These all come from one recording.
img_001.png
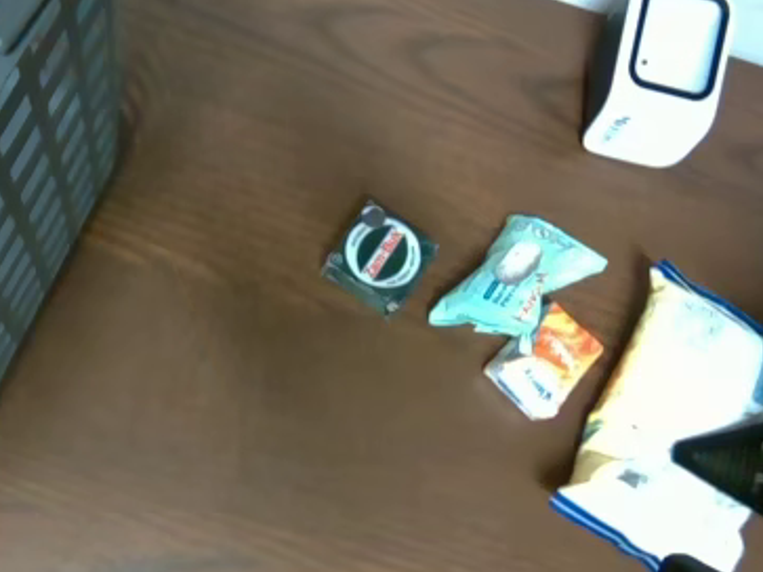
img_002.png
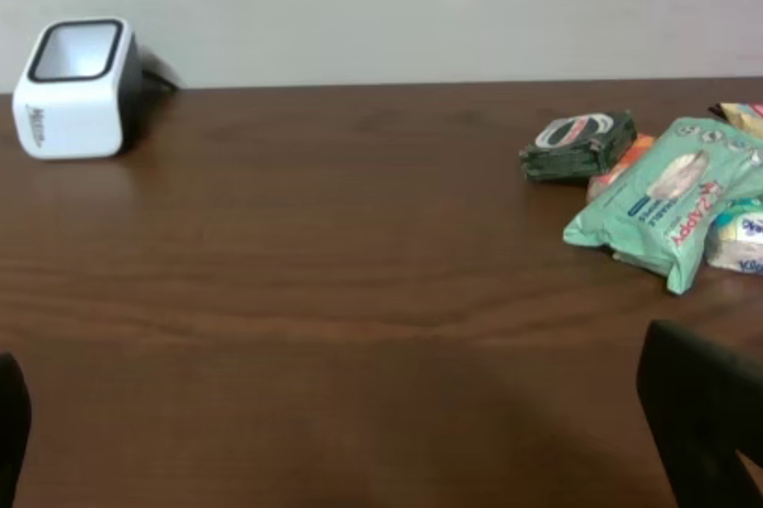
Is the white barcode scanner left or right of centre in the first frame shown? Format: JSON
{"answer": "right"}

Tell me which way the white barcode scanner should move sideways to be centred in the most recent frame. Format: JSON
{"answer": "right"}

